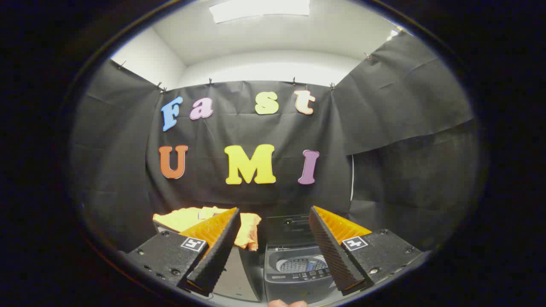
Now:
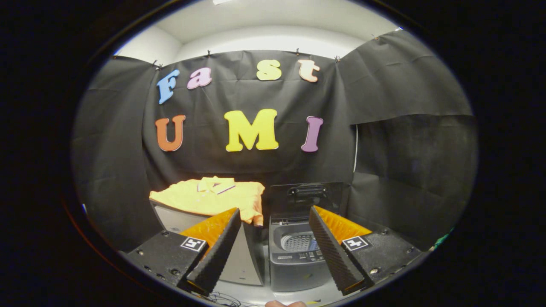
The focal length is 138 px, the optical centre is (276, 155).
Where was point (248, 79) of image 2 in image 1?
[246, 112]
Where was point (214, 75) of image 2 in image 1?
[215, 106]
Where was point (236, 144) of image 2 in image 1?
[236, 178]
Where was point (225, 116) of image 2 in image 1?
[225, 150]
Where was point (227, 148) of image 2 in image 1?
[227, 181]
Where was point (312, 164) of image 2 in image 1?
[309, 196]
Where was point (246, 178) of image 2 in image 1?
[244, 210]
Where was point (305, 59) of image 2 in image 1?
[301, 89]
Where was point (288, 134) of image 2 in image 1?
[285, 169]
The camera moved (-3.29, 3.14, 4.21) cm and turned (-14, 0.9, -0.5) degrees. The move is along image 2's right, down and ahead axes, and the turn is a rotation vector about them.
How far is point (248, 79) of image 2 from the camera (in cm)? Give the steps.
Same point in image 1: (246, 112)
Lens distortion: too large to triangulate
Depth ~ 85.4 cm
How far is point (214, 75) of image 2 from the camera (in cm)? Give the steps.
Same point in image 1: (215, 106)
Lens distortion: too large to triangulate
Depth ~ 80.7 cm
